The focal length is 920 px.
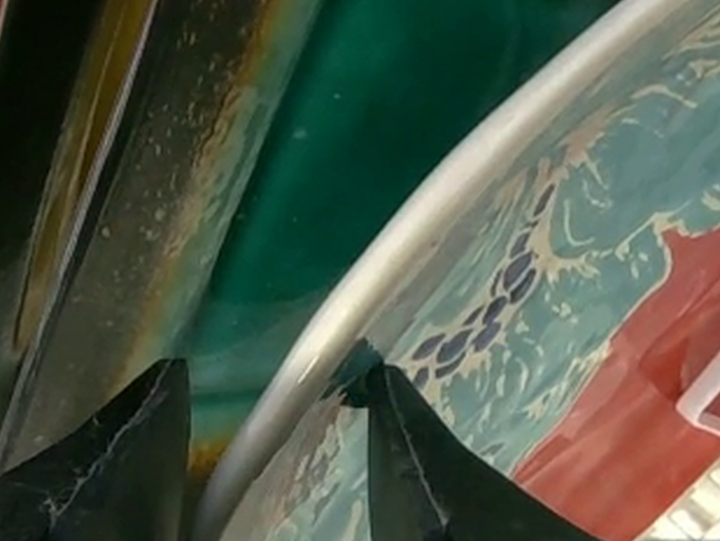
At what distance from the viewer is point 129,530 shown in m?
0.098

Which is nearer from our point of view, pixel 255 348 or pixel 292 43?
pixel 292 43

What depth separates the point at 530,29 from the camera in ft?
0.623

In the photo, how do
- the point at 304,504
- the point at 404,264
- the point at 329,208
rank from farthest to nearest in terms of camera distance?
the point at 329,208 → the point at 304,504 → the point at 404,264

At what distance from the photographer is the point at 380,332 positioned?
5.44 inches

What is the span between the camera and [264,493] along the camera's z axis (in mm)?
134

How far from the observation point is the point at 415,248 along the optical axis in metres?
0.129

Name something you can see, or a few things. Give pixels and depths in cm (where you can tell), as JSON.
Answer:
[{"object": "teal square plate", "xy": [455, 19], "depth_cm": 18.0}, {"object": "amber square plate", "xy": [129, 43]}]

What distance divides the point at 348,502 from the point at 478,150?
7.1 cm

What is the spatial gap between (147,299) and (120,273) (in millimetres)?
13

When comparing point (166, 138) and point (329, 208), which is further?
point (329, 208)

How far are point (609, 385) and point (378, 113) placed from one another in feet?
0.285

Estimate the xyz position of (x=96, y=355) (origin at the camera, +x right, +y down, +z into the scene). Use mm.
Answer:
(-52, 17, 178)

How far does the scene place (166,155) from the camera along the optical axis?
0.509ft

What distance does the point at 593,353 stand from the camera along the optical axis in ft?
0.670

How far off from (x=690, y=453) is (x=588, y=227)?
12.1 centimetres

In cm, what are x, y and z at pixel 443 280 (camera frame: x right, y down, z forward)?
(1.3, 0.2, 15.0)

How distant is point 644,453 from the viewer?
25.0 centimetres
